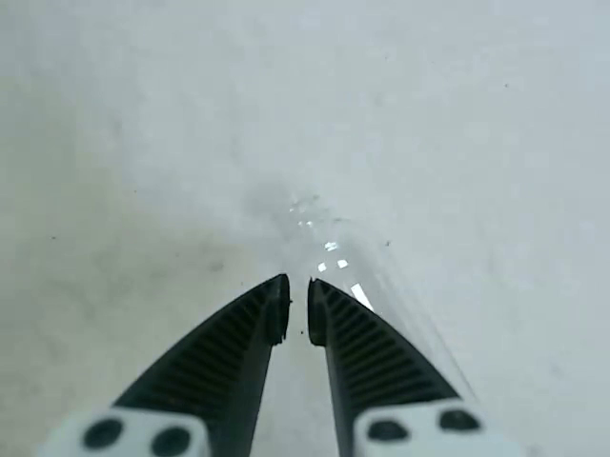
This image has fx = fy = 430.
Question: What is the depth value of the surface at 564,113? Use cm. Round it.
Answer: 18 cm

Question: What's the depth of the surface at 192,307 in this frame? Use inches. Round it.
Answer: 7 in

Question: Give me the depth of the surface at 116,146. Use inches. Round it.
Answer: 7 in

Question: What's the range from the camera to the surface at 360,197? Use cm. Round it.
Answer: 18 cm

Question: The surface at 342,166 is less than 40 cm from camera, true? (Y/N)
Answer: Y

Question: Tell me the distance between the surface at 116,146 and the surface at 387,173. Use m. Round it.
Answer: 0.12 m

